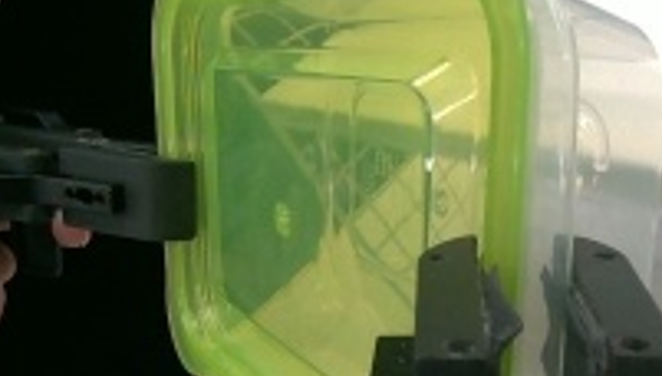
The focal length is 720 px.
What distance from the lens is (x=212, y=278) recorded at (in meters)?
0.241

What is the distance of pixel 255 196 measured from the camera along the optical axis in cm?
21.9

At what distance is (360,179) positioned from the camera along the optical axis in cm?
18.4

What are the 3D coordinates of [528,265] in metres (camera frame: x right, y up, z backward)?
(0.026, -0.010, -0.092)

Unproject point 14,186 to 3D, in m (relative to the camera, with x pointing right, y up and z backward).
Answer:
(-0.089, 0.000, -0.225)

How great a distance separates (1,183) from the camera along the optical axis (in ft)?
0.730

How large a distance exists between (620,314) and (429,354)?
23 millimetres

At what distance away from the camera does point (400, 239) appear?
17.8 centimetres

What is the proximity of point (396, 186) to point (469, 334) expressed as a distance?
0.103 m

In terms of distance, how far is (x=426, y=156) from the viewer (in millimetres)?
170

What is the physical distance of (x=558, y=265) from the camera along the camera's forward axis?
0.092 m

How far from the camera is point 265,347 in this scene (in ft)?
0.738

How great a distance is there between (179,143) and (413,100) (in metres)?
0.093

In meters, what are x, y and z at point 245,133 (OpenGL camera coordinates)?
(-0.024, 0.015, -0.218)

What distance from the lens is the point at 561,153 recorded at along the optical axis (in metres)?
0.092

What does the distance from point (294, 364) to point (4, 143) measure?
116 mm

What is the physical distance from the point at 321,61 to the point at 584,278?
0.381 ft
